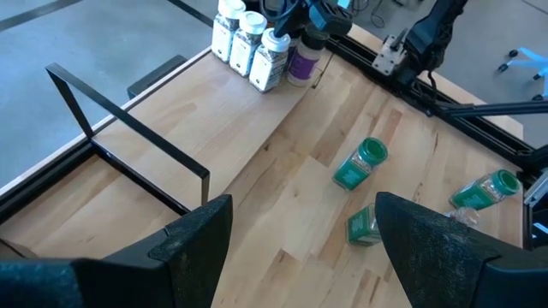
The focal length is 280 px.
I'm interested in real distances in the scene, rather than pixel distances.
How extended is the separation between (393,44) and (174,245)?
85.5 centimetres

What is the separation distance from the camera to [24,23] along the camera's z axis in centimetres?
149.3

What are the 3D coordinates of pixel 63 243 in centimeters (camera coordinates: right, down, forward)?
(-27.5, 11.3, 35.6)

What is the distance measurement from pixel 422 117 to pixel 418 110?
0.022 meters

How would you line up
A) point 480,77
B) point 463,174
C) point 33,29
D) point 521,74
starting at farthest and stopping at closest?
point 521,74 > point 480,77 > point 33,29 > point 463,174

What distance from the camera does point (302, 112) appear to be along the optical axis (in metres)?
0.584

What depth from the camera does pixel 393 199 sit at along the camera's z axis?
94mm

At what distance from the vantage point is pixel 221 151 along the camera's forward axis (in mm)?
432

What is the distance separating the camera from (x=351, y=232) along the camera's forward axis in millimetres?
445

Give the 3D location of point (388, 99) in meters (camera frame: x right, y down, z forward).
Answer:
(0.278, -0.140, 0.681)

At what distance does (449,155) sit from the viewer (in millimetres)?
635

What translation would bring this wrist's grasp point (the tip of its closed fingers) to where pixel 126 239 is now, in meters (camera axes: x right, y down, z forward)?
(-0.214, 0.095, 0.267)

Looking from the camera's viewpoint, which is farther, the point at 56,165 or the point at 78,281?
the point at 56,165

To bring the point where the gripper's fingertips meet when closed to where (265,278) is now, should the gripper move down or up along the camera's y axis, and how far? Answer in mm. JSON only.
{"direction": "down", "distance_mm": 156}

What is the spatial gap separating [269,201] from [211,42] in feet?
5.295

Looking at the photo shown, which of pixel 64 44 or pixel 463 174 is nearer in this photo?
pixel 463 174

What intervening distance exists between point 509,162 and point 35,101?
1.824 m

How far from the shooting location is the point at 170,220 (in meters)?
0.405

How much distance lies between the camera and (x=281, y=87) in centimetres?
53.9

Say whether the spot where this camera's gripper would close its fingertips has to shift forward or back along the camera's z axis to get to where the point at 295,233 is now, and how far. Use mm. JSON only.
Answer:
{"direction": "forward", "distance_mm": 333}

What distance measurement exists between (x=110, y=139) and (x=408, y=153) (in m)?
0.567

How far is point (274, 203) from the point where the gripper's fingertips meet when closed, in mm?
356

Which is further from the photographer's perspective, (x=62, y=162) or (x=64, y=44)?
(x=64, y=44)

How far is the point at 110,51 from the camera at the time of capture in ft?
5.077

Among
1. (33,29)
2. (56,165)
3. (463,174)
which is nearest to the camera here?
(56,165)

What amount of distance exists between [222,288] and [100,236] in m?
0.179

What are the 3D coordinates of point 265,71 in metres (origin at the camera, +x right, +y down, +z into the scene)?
(-0.018, -0.147, 0.479)
